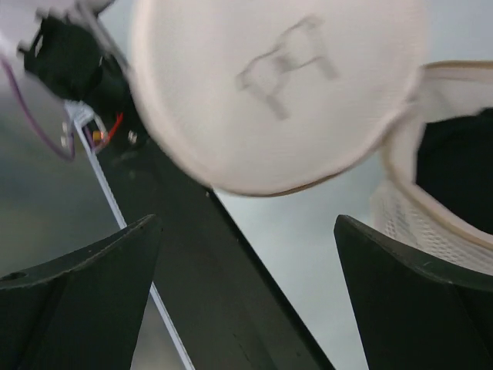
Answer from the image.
Query: How far away from the fingertips is the lid at (266,95)?
Result: About 7.4 cm
